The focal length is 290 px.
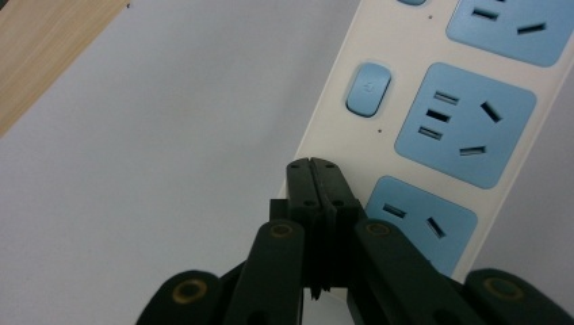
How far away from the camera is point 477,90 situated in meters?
0.10

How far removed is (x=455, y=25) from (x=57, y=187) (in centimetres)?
21.7

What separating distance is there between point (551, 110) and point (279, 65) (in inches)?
4.56

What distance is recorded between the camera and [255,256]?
0.202ft

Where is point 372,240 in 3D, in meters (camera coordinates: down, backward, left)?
(0.018, -0.067, -0.020)

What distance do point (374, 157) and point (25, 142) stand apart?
0.684 feet

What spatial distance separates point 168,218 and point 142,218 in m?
0.02

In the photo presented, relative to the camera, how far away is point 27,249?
179 mm

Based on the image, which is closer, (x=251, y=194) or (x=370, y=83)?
(x=370, y=83)

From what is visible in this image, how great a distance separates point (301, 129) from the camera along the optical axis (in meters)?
0.14

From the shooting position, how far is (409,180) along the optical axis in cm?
10.0

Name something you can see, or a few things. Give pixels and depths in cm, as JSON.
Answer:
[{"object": "blue rocker switch", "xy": [368, 88], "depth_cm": 10.2}, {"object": "power strip", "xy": [467, 107], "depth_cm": 9.6}]

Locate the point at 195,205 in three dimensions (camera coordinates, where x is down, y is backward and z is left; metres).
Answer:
(0.022, -0.153, 0.048)

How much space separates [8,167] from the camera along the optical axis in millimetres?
184

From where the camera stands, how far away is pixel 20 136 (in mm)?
182

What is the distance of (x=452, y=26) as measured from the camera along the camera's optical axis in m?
0.10

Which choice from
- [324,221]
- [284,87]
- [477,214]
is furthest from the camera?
[284,87]

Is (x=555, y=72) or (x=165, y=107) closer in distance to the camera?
(x=555, y=72)
